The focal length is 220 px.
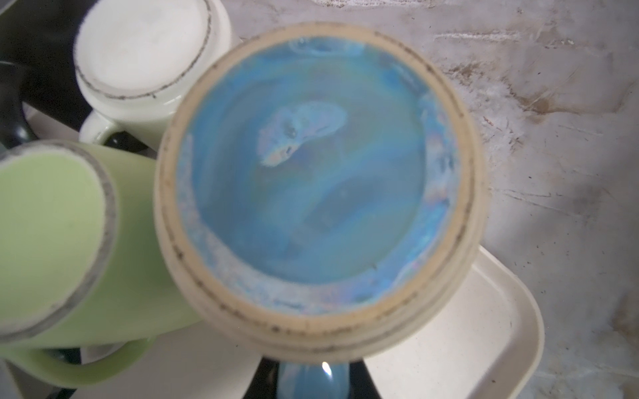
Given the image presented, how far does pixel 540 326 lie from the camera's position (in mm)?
129

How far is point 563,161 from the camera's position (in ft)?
0.527

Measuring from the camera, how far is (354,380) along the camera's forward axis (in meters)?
0.063

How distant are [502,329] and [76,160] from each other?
0.223 meters

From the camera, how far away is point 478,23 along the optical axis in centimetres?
18.9

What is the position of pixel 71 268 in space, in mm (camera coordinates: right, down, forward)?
(-68, 16, 62)

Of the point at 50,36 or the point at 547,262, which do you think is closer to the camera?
the point at 50,36

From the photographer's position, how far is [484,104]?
0.569ft

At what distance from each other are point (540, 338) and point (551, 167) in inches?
4.34

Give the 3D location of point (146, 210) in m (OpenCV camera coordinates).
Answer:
(-0.058, 0.001, 0.077)

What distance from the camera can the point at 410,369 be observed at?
138 mm

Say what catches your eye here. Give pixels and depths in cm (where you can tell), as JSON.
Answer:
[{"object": "white mug", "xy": [138, 52], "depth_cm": 9.9}, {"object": "green mug", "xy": [52, 242], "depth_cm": 6.3}, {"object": "butterfly mug", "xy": [318, 186]}]

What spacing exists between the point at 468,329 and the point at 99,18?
0.828ft

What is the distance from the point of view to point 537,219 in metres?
0.154

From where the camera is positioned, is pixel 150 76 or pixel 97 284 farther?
pixel 150 76

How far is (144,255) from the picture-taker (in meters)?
0.075

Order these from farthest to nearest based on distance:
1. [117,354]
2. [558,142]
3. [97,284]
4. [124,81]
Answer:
[558,142] > [117,354] > [124,81] > [97,284]

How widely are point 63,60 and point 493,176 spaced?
0.267 meters
